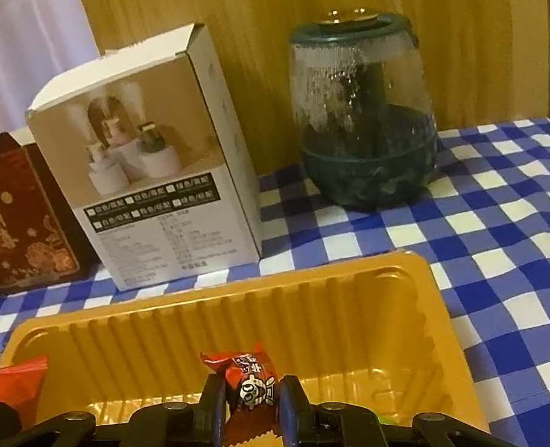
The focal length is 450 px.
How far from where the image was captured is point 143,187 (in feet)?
1.096

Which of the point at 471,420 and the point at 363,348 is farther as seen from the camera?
the point at 363,348

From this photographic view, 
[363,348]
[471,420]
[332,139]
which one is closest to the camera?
[471,420]

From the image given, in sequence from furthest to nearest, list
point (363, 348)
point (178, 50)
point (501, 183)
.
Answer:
point (501, 183)
point (178, 50)
point (363, 348)

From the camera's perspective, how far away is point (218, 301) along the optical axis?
25.4cm

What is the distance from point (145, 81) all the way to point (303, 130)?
0.150 m

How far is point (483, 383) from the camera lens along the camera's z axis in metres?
0.235

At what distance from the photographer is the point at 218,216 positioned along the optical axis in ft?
1.157

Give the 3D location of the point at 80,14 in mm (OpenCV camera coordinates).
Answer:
(-532, -603, 1090)

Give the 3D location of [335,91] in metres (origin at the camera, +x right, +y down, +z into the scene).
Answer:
(0.047, -0.104, 0.343)

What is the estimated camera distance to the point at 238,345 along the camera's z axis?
0.865 feet

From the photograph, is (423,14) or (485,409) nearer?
(485,409)

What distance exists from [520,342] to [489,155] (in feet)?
0.838

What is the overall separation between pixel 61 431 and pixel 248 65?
41.1cm

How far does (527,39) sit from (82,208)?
20.34 inches

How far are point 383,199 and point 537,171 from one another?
0.576 feet

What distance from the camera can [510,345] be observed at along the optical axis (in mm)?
252

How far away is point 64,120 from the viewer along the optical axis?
0.299 meters

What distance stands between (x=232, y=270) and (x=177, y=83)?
163mm

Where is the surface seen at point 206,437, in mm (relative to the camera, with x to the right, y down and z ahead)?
(-14, 44, 85)

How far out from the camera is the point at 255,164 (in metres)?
0.489

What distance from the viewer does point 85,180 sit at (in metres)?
0.327
